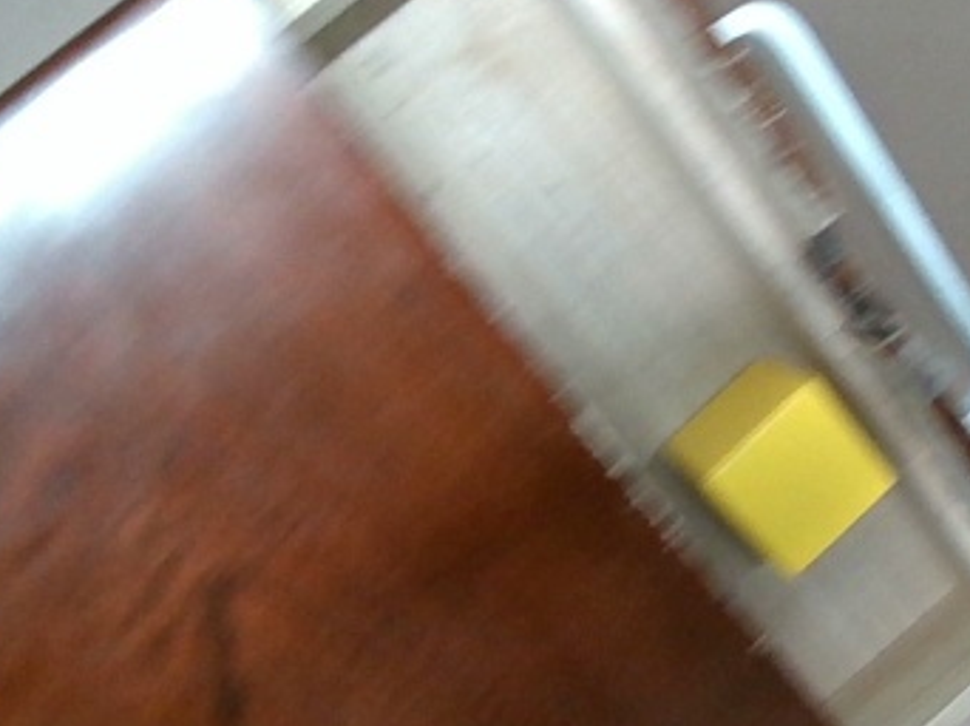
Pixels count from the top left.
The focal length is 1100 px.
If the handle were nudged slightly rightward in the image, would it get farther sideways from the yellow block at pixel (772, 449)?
yes
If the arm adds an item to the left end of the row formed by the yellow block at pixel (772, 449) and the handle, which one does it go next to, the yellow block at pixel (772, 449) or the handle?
the yellow block
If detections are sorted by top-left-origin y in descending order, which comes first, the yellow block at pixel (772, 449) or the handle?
the yellow block
